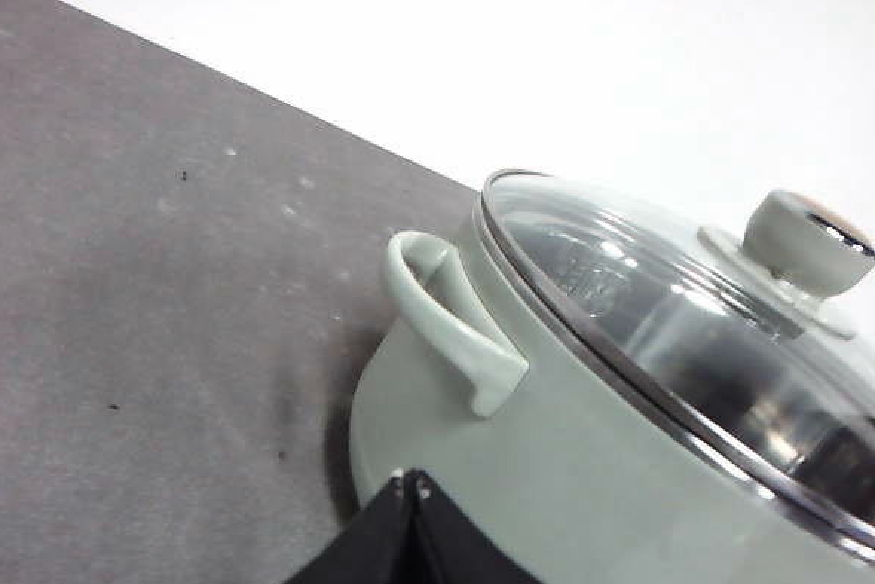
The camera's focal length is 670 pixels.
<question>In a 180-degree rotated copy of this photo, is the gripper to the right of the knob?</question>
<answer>Yes</answer>
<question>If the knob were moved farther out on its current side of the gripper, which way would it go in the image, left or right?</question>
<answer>Right</answer>
